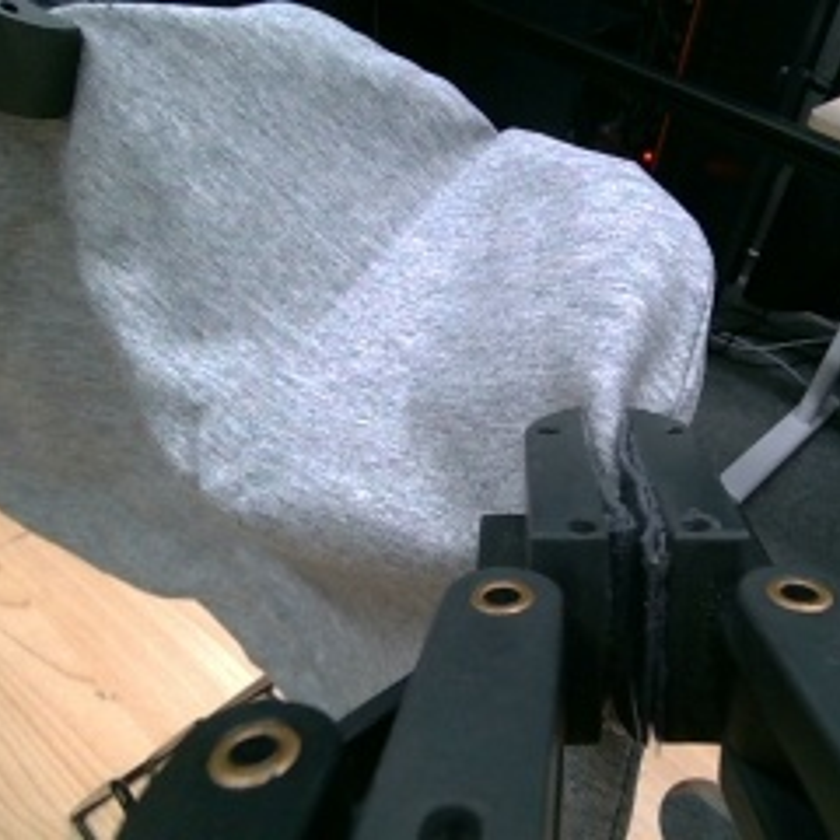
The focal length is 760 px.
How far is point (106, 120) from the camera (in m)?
0.161
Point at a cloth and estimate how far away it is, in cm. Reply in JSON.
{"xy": [278, 281], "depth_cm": 17.1}
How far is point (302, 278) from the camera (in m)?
0.172
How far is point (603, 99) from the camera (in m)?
1.727
